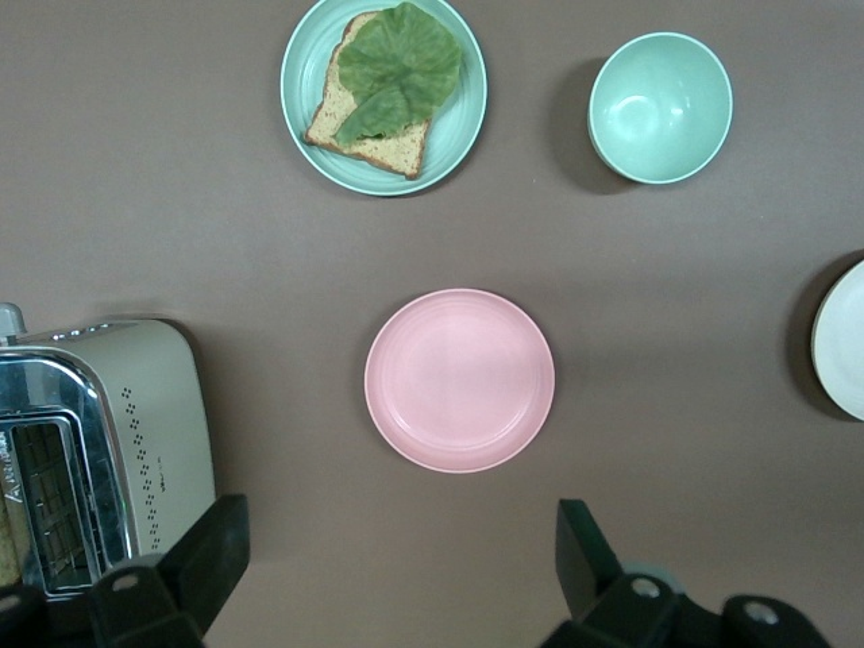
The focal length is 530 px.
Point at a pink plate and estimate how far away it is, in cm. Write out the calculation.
Pixel: (461, 370)
Edges: (365, 380), (554, 380)
Size in pixels = 554 - 365 = 189 px
Physical size ~ 20.0 cm
Distance = focal length * physical size / size in pixels = 530 * 20.0 / 189 = 56.1 cm
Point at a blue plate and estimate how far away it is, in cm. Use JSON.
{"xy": [316, 37], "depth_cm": 50.5}
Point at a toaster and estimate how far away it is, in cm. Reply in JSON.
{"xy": [105, 465], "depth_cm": 39.0}
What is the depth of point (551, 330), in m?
0.562
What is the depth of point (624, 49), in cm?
47.4
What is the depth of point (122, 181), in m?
0.527
